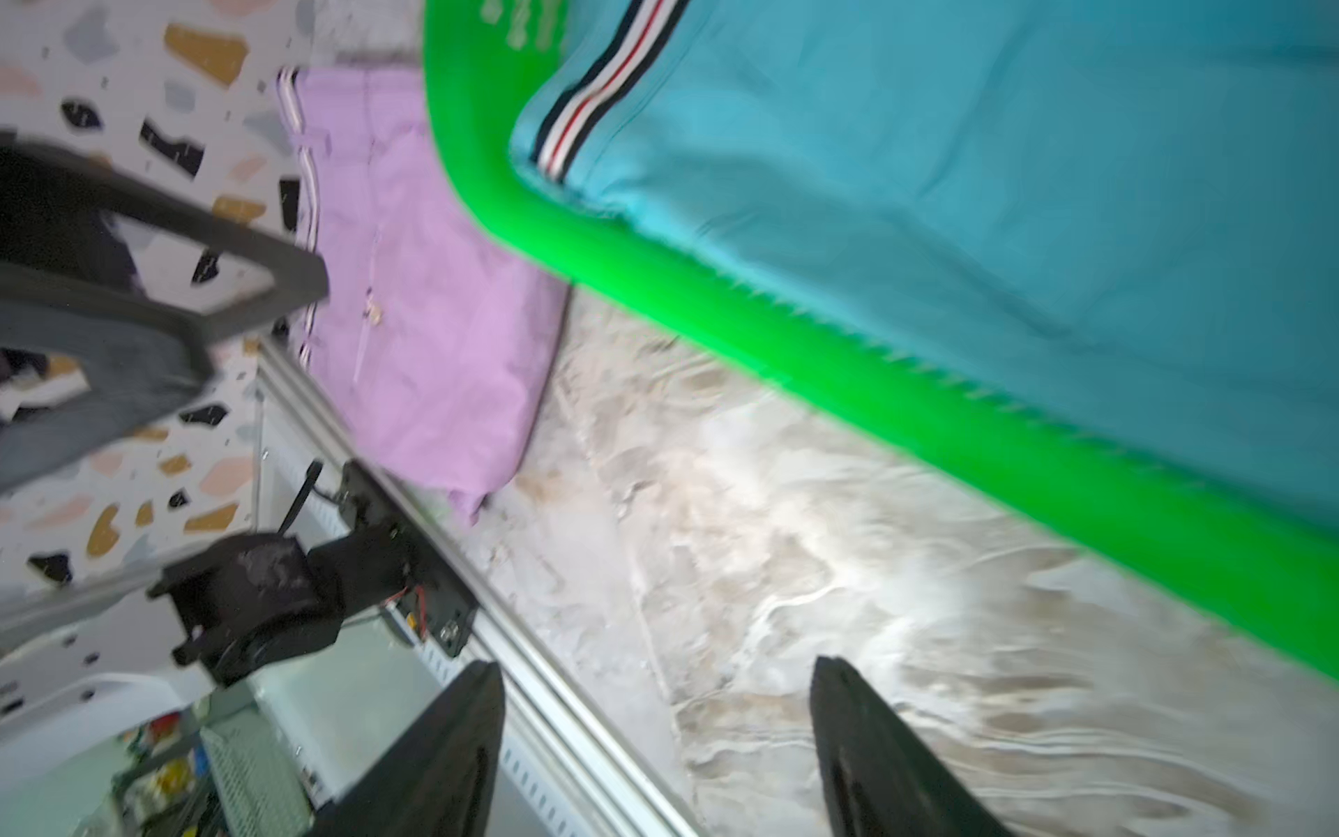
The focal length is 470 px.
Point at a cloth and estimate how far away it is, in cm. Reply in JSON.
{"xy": [429, 338], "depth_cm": 31.5}
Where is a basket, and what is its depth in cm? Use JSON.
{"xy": [964, 437], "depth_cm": 11.2}
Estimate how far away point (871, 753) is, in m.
0.073
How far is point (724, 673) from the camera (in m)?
0.270
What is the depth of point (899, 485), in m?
0.207
